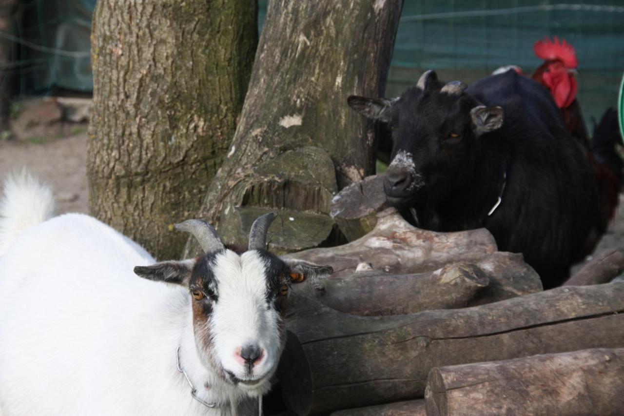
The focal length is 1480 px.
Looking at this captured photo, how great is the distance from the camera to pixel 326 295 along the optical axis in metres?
6.94

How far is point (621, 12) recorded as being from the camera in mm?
20000

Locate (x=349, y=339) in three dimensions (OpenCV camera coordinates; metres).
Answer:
(0.16, 0.55, 6.19)

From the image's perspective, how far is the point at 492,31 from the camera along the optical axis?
20109 mm

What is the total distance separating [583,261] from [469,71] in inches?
298

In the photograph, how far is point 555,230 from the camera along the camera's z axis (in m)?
9.60

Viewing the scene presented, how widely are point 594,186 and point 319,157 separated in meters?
2.74

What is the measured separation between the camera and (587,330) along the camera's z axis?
643 cm

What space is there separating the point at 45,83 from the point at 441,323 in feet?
48.5

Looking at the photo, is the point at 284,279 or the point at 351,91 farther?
the point at 351,91

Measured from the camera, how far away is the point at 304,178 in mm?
8758

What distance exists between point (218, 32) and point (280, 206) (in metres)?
1.73

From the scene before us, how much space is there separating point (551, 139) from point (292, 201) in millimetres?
2232

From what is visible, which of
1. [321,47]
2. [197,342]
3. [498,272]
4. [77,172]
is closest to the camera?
[197,342]

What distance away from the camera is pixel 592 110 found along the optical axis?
20.3m

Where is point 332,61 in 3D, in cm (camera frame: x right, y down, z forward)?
(13, -91, 926)

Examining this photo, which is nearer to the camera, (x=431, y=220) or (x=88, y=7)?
(x=431, y=220)

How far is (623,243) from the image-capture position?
47.8 feet

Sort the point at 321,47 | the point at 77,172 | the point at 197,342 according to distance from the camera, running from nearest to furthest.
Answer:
the point at 197,342 → the point at 321,47 → the point at 77,172

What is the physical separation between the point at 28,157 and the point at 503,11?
666cm

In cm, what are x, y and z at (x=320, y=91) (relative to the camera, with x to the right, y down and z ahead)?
(5, -73, 930)

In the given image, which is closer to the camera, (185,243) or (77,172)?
(185,243)

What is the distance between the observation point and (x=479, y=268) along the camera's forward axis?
22.8ft
